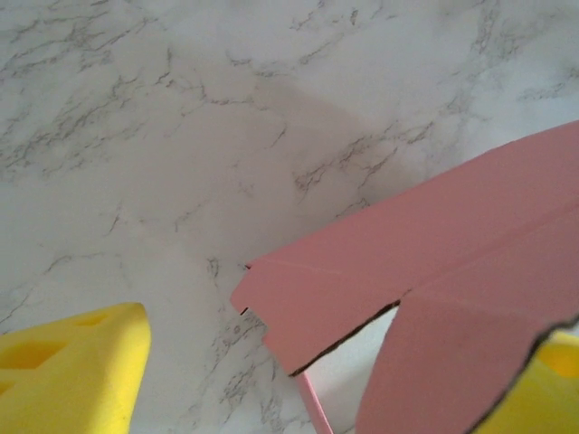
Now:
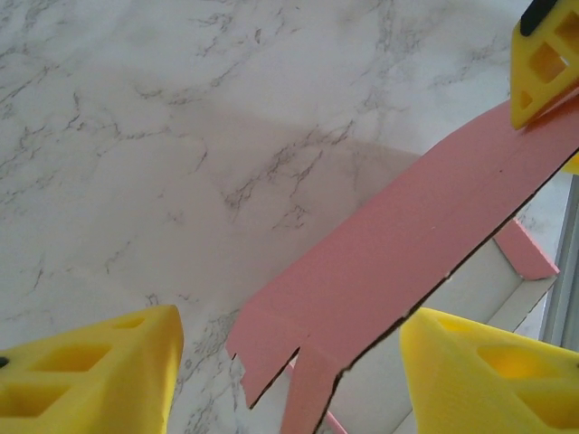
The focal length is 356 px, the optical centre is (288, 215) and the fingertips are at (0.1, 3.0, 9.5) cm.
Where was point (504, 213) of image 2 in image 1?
out of view
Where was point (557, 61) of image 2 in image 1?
out of view
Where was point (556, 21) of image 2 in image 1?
out of view
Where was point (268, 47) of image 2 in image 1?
[362, 30]
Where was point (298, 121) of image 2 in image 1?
[378, 113]
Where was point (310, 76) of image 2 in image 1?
[399, 68]
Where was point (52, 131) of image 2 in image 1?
[143, 84]
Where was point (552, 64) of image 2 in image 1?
out of view
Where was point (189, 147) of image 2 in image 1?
[269, 122]
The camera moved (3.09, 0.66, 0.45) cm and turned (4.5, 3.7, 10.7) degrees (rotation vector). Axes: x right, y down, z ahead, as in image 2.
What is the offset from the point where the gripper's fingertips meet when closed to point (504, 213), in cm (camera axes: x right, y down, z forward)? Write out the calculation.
Same point in image 1: out of view, so can't triangulate
Estimated depth ≈ 9.4 cm
Right of the camera = (x − centre x) × depth / focal length = (504 − 288) × 9.4 / 356 = 5.7 cm
Down from the camera = (y − centre y) × depth / focal length = (213 − 215) × 9.4 / 356 = -0.1 cm
From the fingertips = (right, down, depth) − fingertips = (5.7, -0.1, 9.4) − (0.1, 3.0, 9.5) = (5.6, -3.1, -0.1) cm
Would closing now pinch that exact spot? no
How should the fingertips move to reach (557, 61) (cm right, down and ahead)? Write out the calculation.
Same point in image 1: out of view, so can't triangulate
Estimated depth ≈ 12.1 cm
Right of the camera ≈ 9.3 cm
Down from the camera ≈ -5.3 cm
From the fingertips = (right, down, depth) − fingertips = (9.3, -5.3, 12.1) − (0.1, 3.0, 9.5) = (9.2, -8.3, 2.6) cm
Would closing now pinch that exact spot? no
